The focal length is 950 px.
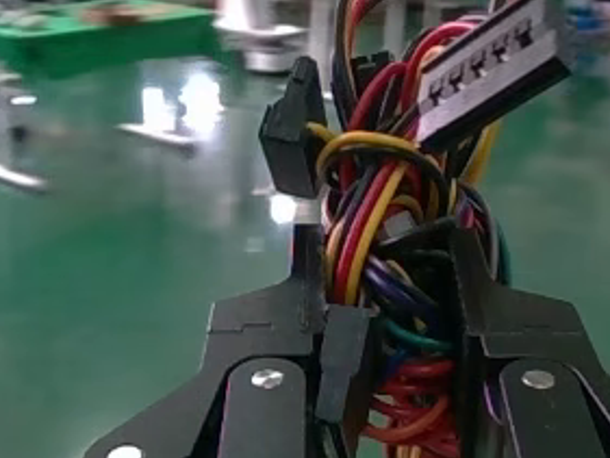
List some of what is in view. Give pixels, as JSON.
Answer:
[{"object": "black connector", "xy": [493, 64]}]

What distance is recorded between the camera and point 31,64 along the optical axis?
3.546 m

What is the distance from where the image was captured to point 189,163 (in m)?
3.943

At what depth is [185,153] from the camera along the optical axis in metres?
4.063

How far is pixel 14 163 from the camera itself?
388.9cm

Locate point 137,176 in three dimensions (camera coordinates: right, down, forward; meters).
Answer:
(-0.662, -0.205, 3.778)

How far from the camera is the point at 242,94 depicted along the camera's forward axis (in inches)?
196.82

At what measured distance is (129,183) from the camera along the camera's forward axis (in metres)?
3.704

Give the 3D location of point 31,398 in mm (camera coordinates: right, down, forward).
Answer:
(-665, 413, 2308)

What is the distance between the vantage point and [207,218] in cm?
340.1

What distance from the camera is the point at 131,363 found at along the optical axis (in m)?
2.464
